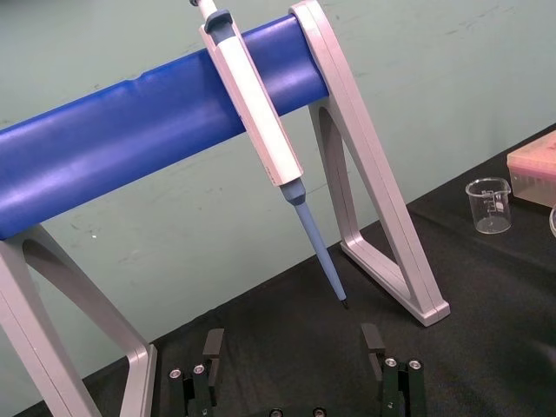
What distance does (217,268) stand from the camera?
70.1cm

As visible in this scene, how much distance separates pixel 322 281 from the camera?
1.241 ft

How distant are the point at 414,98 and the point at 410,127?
0.061m

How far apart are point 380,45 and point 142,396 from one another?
700 millimetres

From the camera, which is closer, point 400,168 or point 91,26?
point 91,26

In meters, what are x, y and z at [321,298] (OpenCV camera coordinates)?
(0.041, 0.092, 0.355)

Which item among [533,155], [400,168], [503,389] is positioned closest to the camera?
[503,389]

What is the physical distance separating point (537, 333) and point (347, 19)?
2.017ft

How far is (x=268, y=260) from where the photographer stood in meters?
0.722

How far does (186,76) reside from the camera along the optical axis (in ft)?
0.844

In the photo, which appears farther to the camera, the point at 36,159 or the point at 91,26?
the point at 91,26

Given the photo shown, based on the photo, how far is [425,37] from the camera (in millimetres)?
710

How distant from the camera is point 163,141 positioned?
257 mm

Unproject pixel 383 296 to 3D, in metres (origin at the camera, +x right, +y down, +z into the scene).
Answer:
(0.095, 0.082, 0.320)

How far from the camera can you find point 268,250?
71.7 cm

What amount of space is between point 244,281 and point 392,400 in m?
0.621

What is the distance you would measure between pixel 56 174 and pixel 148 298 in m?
0.484

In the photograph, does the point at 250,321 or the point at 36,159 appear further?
the point at 250,321

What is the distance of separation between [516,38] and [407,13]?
29.5 centimetres

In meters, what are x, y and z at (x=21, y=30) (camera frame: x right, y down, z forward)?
(-0.395, -0.271, 0.520)

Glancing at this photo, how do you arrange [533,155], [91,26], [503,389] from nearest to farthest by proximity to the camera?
1. [503,389]
2. [533,155]
3. [91,26]

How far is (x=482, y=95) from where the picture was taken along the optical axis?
2.605ft

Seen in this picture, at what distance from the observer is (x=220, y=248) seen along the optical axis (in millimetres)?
693
